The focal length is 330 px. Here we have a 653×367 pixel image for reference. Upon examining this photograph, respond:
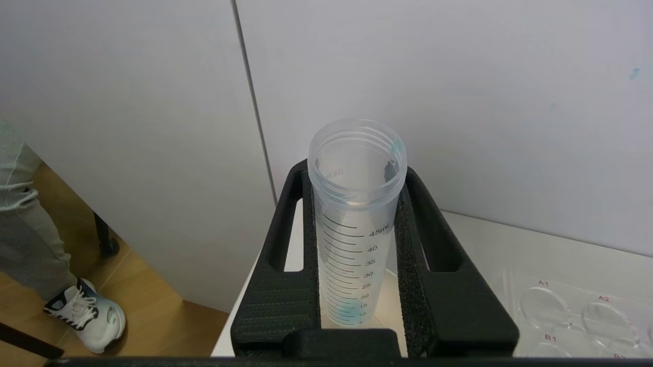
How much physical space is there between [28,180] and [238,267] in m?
0.53

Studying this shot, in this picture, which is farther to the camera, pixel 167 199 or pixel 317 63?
pixel 167 199

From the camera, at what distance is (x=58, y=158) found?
0.55 m

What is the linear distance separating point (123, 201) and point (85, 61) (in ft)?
1.08

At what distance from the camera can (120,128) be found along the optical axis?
1.412 ft

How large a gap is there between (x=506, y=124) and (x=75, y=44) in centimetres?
41.2

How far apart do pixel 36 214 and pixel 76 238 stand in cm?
62.2

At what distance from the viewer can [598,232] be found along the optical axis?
31.0 cm

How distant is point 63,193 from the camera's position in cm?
139.1

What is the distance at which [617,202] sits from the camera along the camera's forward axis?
10.95 inches

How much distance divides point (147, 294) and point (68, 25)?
40.89 inches

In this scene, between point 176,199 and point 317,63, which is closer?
point 317,63

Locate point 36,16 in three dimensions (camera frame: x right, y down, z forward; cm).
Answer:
(-27.6, -15.9, 31.5)

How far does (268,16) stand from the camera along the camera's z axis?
243mm

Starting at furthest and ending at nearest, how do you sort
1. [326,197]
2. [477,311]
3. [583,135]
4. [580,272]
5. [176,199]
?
[176,199] > [580,272] > [583,135] > [326,197] > [477,311]

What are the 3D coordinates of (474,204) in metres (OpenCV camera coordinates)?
(0.153, 0.023, 0.330)

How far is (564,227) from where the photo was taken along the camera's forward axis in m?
0.32

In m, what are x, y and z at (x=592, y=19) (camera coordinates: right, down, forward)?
(0.155, -0.093, 0.188)

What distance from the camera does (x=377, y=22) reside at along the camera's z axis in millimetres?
224

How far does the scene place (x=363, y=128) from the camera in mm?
123

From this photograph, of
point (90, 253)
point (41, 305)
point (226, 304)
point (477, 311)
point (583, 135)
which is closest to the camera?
point (477, 311)

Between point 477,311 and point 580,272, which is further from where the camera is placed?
point 580,272

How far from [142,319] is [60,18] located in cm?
103.9
